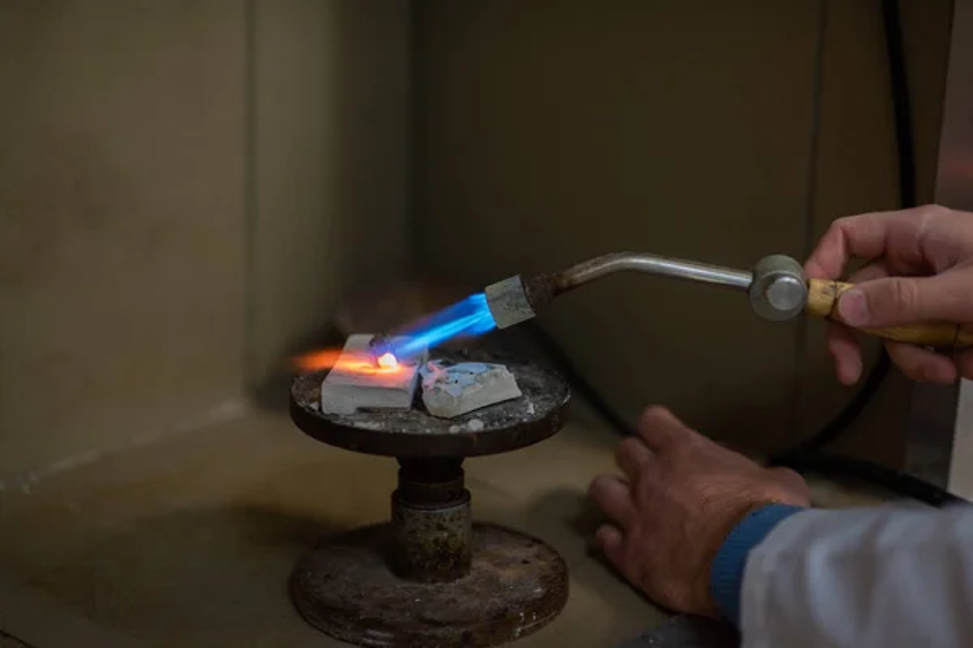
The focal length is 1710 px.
> What's the depth of the soldering block at (x=466, y=387) in this frame? Report lengths in centimeters. Tell me briefly.
Roughly 113.4cm.
